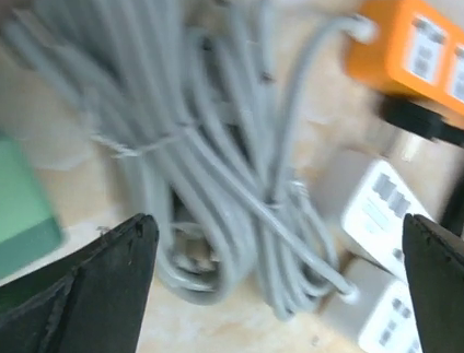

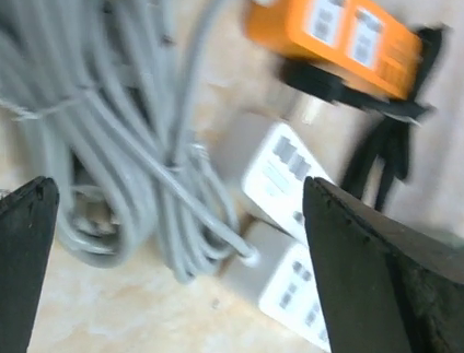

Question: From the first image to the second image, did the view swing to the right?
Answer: Yes

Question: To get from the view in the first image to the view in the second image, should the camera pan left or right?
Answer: Right

